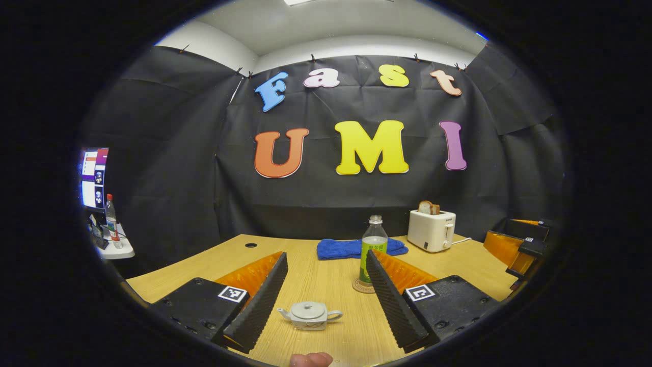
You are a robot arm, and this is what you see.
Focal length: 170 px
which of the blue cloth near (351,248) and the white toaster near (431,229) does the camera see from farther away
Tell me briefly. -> The blue cloth is farther.
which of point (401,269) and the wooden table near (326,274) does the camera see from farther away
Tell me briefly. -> The wooden table near (326,274) is farther.
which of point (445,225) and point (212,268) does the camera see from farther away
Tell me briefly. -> Point (445,225) is farther.
